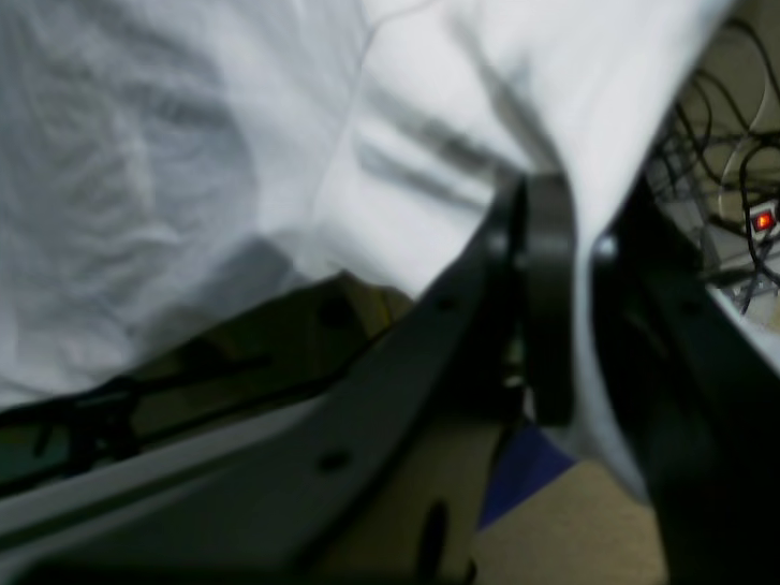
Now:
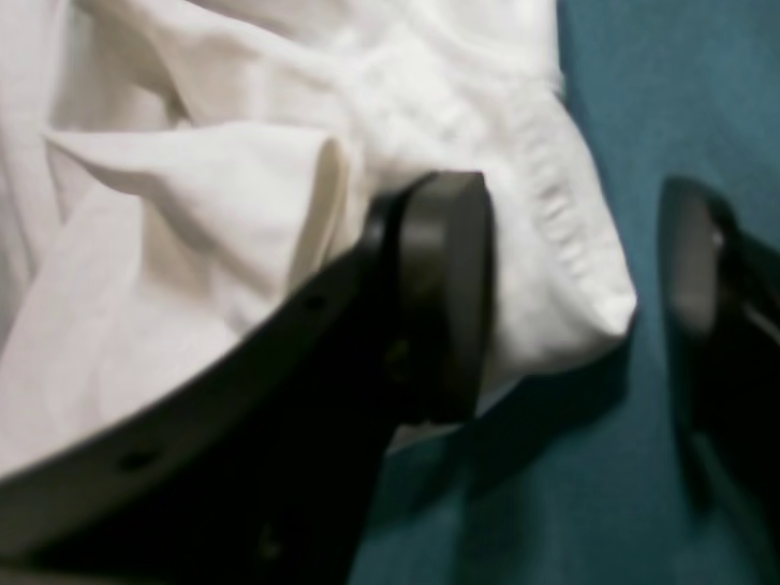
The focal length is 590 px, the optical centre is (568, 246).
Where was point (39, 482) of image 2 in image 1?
on the gripper
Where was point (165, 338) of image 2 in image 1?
out of view
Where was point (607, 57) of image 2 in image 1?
out of view
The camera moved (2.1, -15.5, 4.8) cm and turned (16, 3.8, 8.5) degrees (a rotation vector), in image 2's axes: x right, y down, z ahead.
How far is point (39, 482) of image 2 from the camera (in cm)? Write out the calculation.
Match in image 1: it moves with the camera, so can't triangulate
Depth ≈ 5.0 cm
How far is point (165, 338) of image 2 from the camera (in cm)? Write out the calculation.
Match in image 1: out of view, so can't triangulate
Depth ≈ 13.5 cm
